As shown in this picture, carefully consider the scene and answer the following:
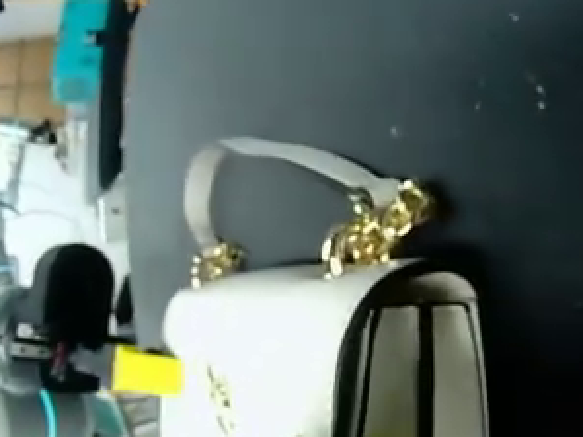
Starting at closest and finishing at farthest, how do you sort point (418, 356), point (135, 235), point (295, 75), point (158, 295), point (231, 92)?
point (418, 356) → point (295, 75) → point (231, 92) → point (158, 295) → point (135, 235)

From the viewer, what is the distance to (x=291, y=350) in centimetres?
11.1

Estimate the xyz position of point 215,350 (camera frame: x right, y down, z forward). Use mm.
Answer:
(-32, 53, 161)

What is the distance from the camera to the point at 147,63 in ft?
1.65

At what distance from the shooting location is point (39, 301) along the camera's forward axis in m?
0.27

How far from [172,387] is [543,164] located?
0.20 m

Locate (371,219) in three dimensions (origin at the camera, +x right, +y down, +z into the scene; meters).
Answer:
(0.023, 0.000, 0.121)

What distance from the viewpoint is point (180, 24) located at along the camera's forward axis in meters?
0.37

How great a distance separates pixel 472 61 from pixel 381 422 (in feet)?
0.35

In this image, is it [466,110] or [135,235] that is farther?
[135,235]

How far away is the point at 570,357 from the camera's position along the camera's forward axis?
0.266 feet

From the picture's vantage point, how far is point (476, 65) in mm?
106

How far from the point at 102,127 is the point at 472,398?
1.33m

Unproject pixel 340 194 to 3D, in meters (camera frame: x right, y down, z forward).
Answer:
(0.019, -0.010, 0.162)

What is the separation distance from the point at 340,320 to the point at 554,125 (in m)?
0.07

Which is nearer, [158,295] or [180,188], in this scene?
[180,188]

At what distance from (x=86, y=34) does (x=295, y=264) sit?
135.4cm

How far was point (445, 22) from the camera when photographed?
0.12 m

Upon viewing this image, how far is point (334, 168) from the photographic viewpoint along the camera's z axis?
15.5 centimetres

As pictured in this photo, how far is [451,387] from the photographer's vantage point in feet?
0.33

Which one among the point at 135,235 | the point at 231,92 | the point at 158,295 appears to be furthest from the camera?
the point at 135,235

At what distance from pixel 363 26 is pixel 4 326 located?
0.34 meters

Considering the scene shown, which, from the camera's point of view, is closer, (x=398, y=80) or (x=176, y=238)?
(x=398, y=80)
